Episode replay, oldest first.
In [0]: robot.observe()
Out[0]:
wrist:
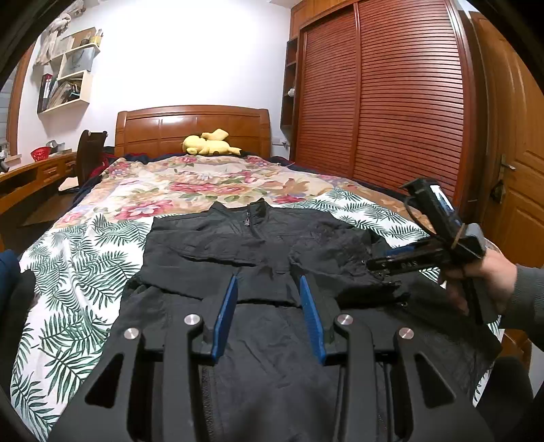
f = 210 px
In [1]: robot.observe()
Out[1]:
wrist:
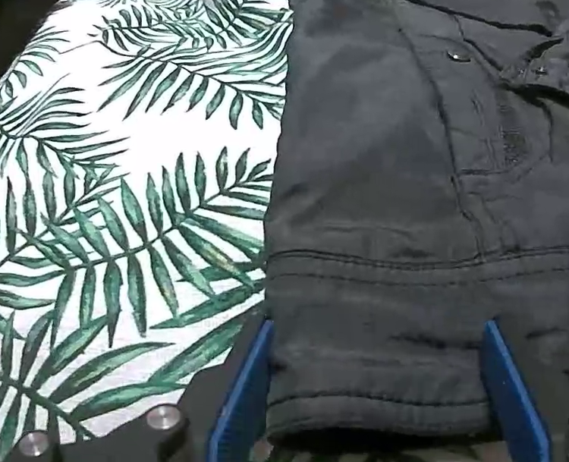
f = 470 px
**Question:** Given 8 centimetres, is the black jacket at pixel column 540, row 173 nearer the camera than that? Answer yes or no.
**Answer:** no

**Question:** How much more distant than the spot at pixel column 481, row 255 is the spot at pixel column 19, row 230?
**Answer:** 3.0 centimetres

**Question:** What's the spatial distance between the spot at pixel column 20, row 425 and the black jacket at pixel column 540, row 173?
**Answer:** 19.9 centimetres

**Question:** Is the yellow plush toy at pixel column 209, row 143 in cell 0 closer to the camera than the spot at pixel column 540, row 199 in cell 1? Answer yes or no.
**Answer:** no

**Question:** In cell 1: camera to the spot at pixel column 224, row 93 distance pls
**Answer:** 23.2 centimetres

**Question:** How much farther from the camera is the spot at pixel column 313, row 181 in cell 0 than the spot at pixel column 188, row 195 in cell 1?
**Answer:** 75.6 centimetres

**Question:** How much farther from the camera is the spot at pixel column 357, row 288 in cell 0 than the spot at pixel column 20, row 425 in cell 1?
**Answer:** 15.2 centimetres

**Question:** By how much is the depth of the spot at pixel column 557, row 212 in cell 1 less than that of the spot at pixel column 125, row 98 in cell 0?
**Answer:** 112.3 centimetres

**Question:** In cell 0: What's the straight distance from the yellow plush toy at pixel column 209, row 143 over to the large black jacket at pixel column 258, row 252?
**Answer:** 144.3 centimetres

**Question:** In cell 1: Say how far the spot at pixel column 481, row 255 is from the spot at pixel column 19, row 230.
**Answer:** 16.7 centimetres

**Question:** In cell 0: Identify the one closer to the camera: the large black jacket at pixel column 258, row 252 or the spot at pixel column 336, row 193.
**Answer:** the large black jacket at pixel column 258, row 252

